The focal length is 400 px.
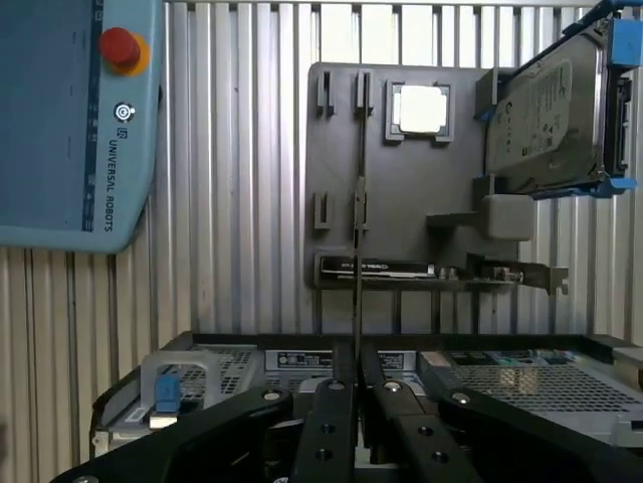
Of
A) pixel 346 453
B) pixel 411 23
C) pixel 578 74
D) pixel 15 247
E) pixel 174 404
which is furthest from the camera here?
pixel 411 23

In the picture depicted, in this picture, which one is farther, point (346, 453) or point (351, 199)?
point (351, 199)

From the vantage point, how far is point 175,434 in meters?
0.084

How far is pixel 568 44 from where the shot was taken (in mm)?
263

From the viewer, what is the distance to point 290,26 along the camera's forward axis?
38.1cm

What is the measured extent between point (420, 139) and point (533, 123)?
0.105m

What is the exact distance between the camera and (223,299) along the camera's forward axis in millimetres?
384

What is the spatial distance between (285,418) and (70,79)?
0.370 meters

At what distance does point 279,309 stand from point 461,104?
26.5 cm

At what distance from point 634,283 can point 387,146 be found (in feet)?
0.948

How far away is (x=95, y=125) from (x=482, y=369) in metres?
0.392

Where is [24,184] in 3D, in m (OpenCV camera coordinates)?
(-0.261, -0.054, 0.345)

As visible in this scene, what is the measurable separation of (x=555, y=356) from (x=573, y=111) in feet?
0.723

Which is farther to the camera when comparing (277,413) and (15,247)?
(15,247)

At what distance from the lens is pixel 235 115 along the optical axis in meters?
0.385

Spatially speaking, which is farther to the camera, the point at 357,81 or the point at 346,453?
the point at 357,81

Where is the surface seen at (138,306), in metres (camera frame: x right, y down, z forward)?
(-0.177, 0.058, 0.382)

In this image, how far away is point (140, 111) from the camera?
1.111 ft

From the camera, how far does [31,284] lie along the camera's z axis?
14.94 inches

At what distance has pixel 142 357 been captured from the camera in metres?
0.382

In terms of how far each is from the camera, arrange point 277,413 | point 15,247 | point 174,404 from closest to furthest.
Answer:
point 277,413 → point 174,404 → point 15,247

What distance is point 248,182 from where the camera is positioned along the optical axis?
1.255 feet

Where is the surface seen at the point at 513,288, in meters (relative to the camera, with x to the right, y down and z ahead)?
(0.194, 0.042, 0.395)
